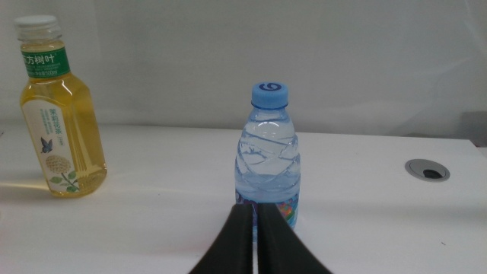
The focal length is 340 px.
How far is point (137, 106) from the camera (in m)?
0.59
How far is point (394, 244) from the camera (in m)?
0.36
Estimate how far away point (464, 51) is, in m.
0.53
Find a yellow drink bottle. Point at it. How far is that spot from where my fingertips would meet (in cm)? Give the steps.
Where the fingertips would meet: at (259, 231), depth ≈ 11.9 cm
Yellow drink bottle: at (62, 114), depth ≈ 36.7 cm
Forward = object depth - fingertip depth = 36.7 - 11.9 = 24.8 cm
Right of the fingertips ≈ -19.4 cm
Down from the fingertips ≈ -5.8 cm
Straight-line distance = sqrt(forward^2 + right^2 + down^2) = sqrt(24.8^2 + (-19.4)^2 + (-5.8)^2) = 32.0 cm
